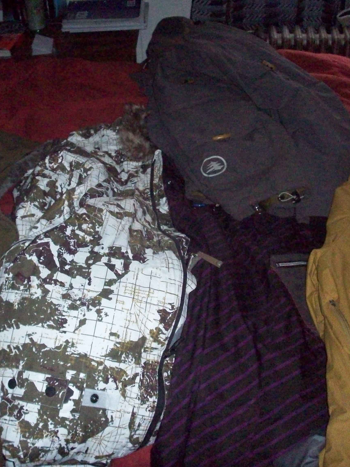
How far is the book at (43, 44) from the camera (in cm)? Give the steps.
Opposite edges: (31, 44), (53, 44)
Real span: about 7.1 cm
Span in pixels = 53 - 31 = 22 px
Focal length: about 660 px
Distance = focal length * real span / span in pixels = 660 * 7.1 / 22 = 213.0 cm
